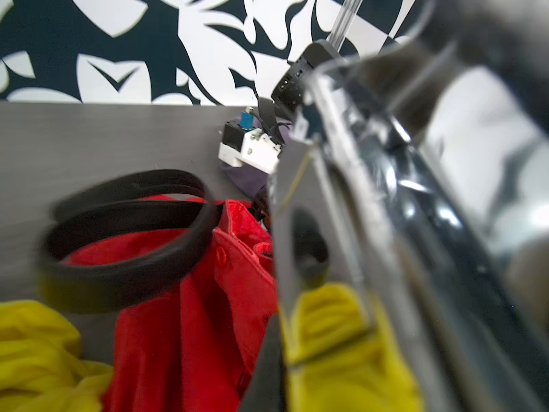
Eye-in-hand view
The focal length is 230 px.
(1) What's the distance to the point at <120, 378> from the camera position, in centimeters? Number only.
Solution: 19.2
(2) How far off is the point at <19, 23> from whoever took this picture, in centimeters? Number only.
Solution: 35.8
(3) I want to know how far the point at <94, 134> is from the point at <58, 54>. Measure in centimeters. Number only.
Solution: 13.4
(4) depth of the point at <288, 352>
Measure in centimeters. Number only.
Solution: 7.0
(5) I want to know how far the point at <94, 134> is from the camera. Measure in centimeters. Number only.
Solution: 42.0
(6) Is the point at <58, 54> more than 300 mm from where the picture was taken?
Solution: Yes
